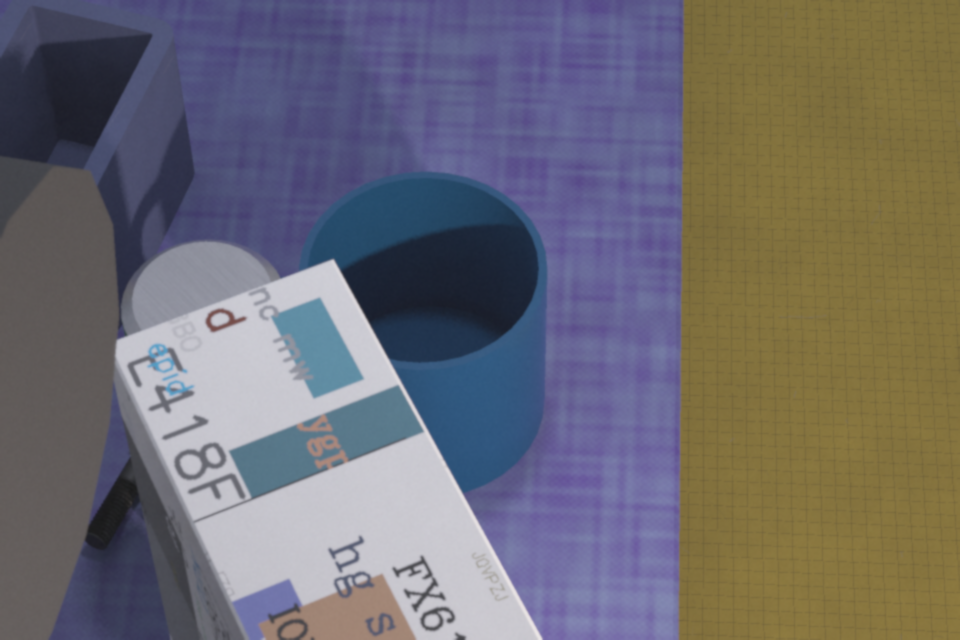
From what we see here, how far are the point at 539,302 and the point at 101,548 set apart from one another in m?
0.18

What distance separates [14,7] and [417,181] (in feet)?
0.57

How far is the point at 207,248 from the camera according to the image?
0.83 meters

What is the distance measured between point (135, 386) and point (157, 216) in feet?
1.26

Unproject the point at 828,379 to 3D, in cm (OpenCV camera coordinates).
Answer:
(26.2, 4.5, 191.6)

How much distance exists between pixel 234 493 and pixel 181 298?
234 mm

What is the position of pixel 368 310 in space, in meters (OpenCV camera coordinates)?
(-0.042, -0.004, 0.965)

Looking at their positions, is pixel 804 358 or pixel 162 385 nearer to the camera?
pixel 162 385

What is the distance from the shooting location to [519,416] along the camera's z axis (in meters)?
0.92

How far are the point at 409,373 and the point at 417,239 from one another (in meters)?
0.09

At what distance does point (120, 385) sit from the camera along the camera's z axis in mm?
619

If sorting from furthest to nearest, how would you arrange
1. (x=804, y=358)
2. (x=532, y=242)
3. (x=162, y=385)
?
(x=804, y=358) → (x=532, y=242) → (x=162, y=385)

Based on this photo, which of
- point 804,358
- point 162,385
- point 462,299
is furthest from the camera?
point 804,358

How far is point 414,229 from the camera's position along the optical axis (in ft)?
3.07

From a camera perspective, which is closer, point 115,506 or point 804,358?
point 115,506

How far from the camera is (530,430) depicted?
933 millimetres

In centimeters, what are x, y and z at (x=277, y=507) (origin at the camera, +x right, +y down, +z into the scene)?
(-4.7, 4.3, 58.8)

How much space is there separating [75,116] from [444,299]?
0.17 m

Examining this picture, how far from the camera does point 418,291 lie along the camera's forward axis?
96.7cm

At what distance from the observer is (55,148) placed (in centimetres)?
102.4

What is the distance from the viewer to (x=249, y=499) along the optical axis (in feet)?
1.93

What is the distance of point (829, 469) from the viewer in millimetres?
1869
